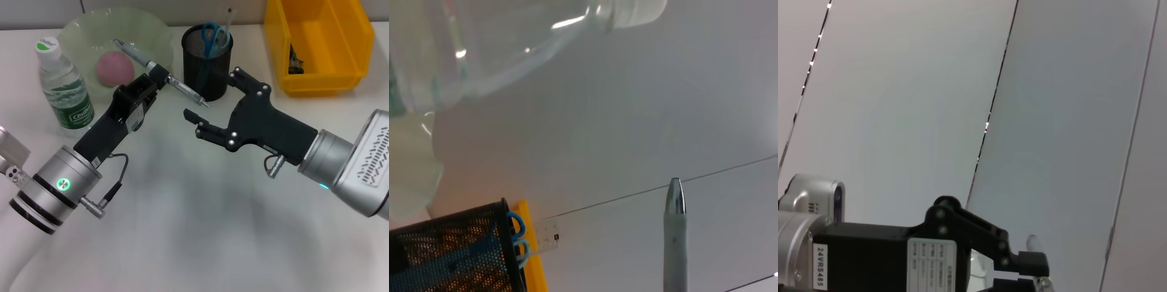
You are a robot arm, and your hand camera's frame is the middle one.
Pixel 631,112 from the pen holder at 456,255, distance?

It comes to 28.5 cm.

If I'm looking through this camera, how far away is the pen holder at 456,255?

Looks like 27.7 cm.

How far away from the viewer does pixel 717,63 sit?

That's 47.3 cm.

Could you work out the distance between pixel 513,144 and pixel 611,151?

I get 13.6 cm.

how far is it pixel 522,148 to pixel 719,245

It comes to 49.1 cm.

